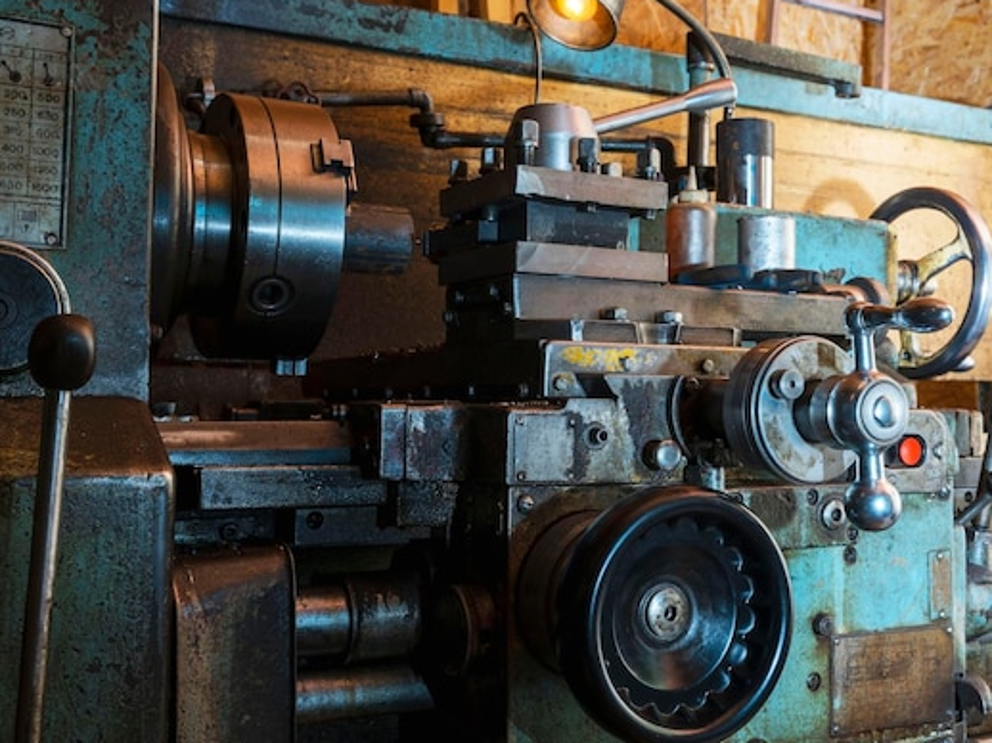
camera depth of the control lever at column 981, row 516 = 166 cm
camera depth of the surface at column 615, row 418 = 139 cm
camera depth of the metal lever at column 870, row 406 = 131 cm
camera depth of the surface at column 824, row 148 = 261 cm
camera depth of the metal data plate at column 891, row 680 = 148 cm
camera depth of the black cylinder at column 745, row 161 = 194 cm
